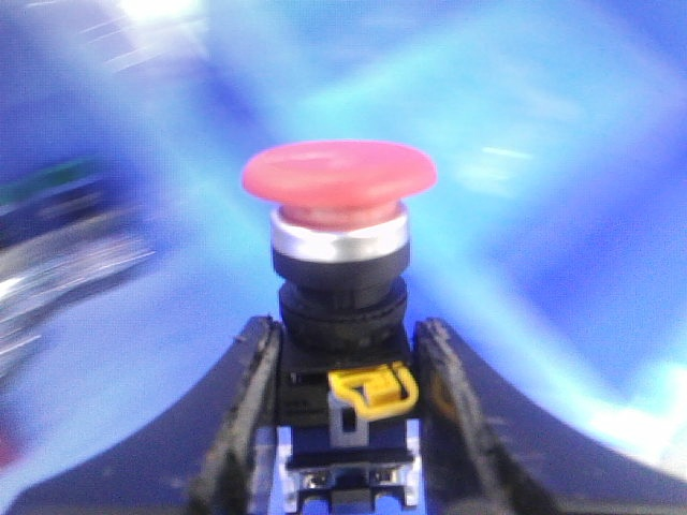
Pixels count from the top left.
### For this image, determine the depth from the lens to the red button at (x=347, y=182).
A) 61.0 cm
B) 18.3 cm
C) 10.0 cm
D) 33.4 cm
C

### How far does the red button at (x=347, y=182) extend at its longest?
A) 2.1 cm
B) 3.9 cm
B

